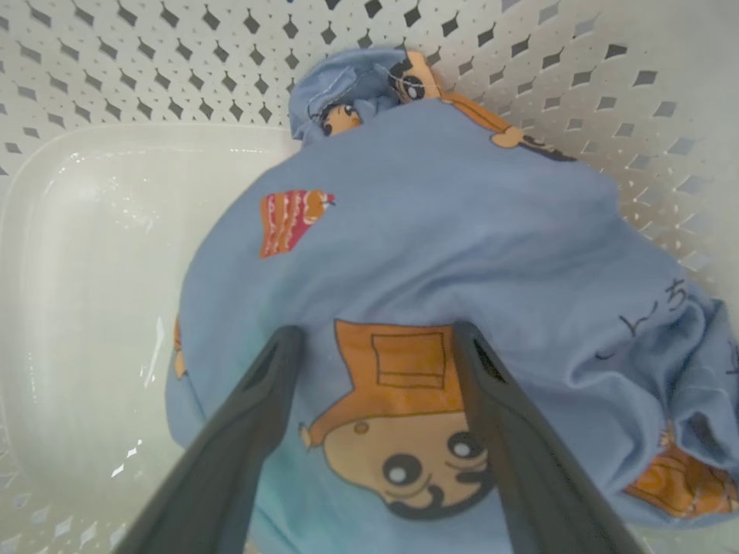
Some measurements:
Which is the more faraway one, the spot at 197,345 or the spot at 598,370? the spot at 197,345
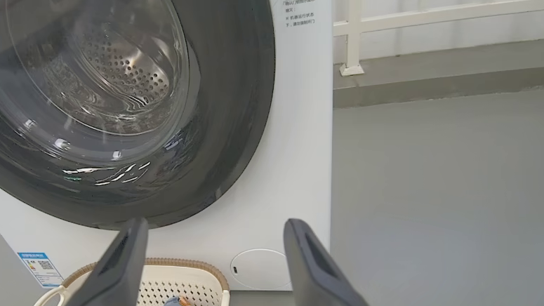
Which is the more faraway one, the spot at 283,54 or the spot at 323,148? the spot at 323,148
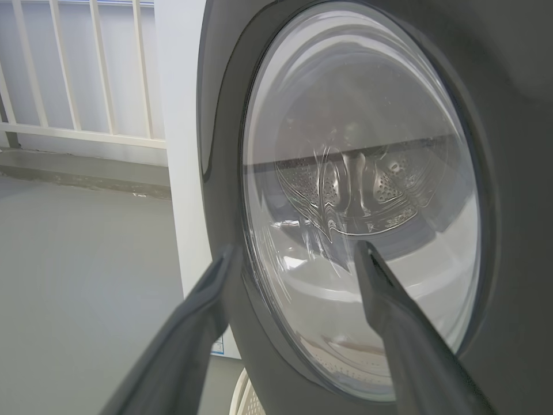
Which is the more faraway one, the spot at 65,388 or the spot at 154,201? the spot at 154,201
